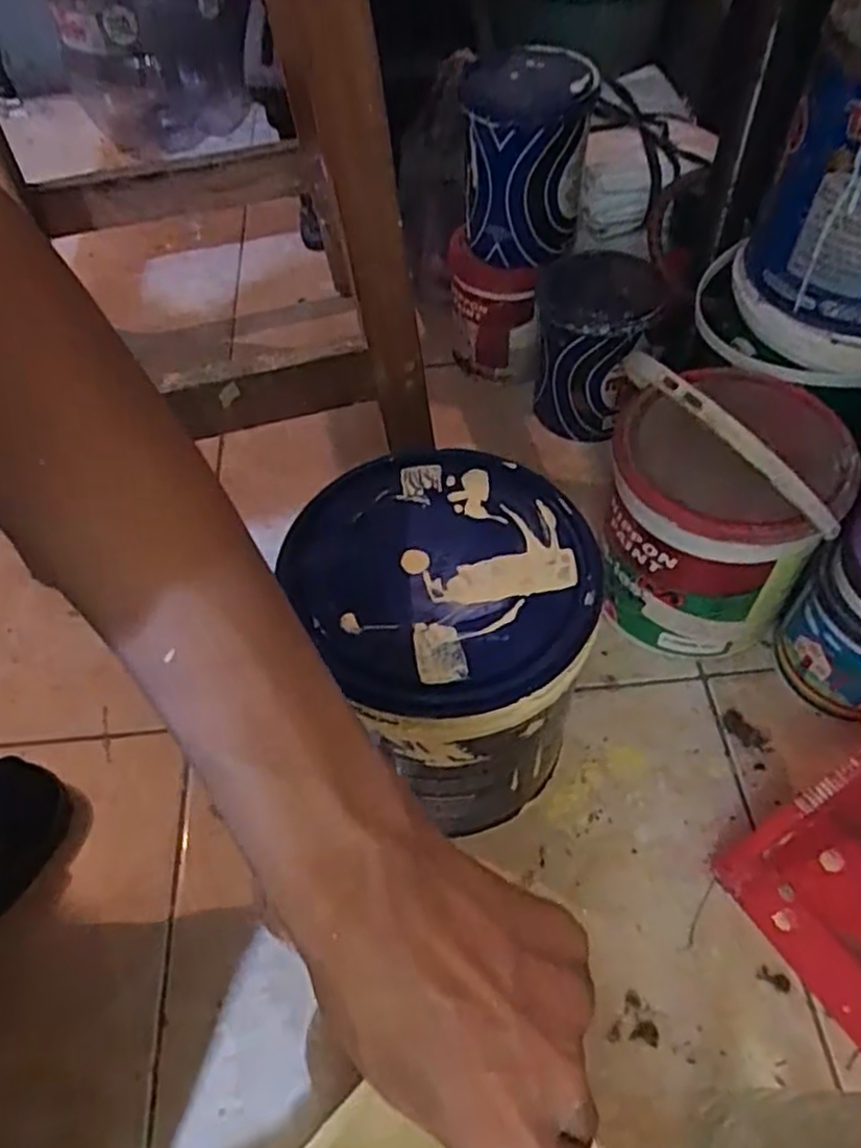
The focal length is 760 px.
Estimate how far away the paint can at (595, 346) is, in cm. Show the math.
Edges: (626, 253), (552, 434)
Real span ≈ 18.4 cm
Span in pixels = √((626 - 552)² + (434 - 253)²) = 196 px
Distance from the camera = focal length · real span / span in pixels = 760 · 18.4 / 196 = 71.3 cm
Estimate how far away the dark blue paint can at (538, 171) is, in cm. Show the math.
Edges: (529, 45), (529, 269)
Real span ≈ 19.2 cm
Span in pixels = 269 - 45 = 224 px
Distance from the camera = focal length · real span / span in pixels = 760 · 19.2 / 224 = 65.1 cm
